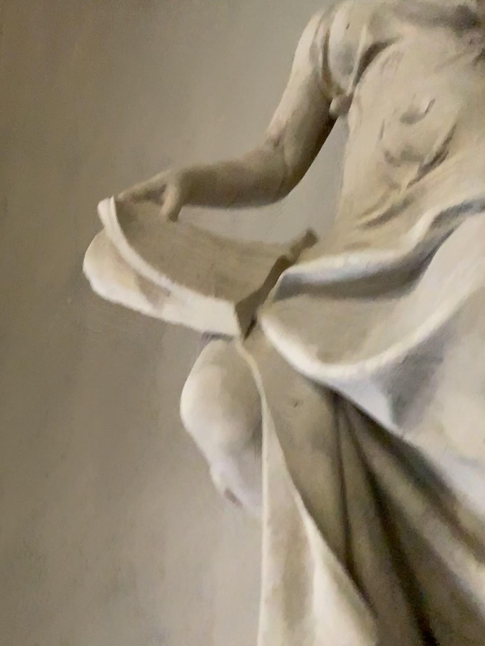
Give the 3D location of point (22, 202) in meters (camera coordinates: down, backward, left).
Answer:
(-0.48, -2.65, 0.88)

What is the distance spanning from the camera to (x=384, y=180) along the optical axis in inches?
70.2

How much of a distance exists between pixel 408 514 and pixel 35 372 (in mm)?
1722

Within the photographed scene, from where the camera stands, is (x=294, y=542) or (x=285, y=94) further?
(x=285, y=94)

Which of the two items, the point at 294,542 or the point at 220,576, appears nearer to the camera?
the point at 294,542

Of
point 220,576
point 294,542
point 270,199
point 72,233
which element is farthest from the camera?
point 72,233

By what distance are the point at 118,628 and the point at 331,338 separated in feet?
5.54

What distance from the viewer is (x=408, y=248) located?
1183mm

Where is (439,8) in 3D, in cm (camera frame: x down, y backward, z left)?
(-87, -187, -55)

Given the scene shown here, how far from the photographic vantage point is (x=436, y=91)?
1.75 meters

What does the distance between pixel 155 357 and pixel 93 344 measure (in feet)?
0.83

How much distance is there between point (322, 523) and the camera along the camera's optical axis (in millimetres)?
1157

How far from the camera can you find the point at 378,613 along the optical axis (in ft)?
3.62

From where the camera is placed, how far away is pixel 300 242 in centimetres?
168

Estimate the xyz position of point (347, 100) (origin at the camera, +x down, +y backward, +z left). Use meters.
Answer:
(-0.70, -2.11, -0.33)

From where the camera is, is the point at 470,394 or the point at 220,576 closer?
the point at 470,394

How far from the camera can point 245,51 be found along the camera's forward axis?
3088 mm

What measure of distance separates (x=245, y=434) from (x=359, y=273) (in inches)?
15.5

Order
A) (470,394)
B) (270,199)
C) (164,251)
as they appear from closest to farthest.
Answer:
(470,394), (164,251), (270,199)

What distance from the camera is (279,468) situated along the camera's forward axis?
124 cm

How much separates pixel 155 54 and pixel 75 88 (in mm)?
435

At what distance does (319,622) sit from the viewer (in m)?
1.11

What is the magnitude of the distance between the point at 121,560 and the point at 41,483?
41 centimetres
